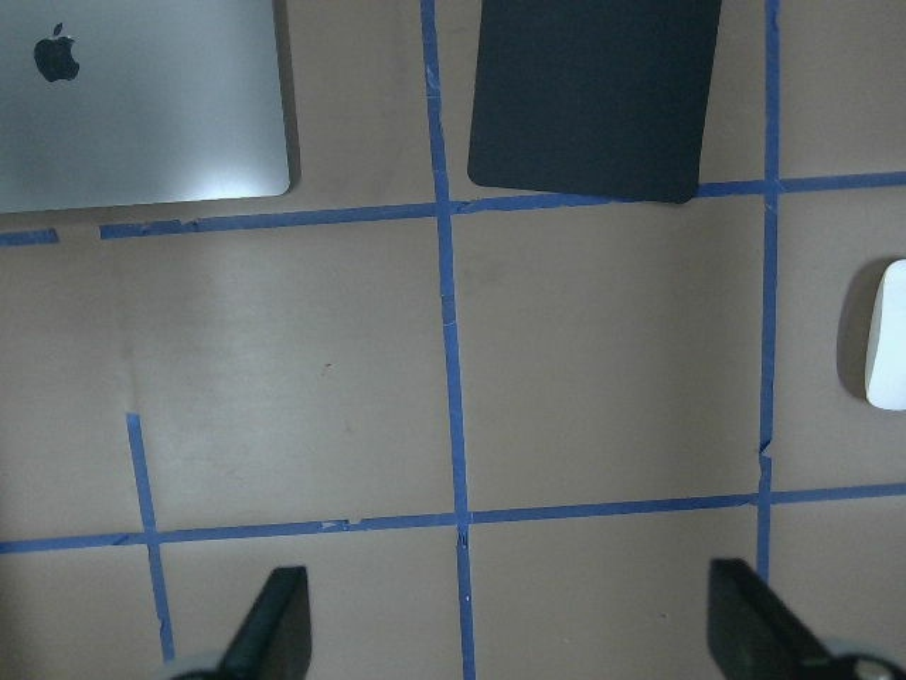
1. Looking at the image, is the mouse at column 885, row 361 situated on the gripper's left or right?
Right!
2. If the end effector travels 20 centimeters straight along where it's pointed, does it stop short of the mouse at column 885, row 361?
yes
